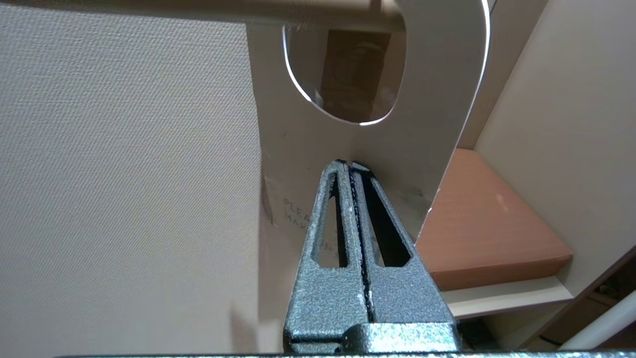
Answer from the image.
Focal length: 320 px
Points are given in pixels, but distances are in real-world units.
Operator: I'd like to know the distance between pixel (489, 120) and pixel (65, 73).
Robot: 1046 millimetres.
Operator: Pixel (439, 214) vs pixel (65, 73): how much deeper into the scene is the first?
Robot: 605 millimetres.
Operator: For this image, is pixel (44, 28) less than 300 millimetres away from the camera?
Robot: Yep.
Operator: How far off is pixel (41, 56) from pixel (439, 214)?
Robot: 745 millimetres.
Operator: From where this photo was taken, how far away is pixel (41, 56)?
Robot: 145 millimetres.
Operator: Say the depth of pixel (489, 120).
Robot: 973 millimetres.
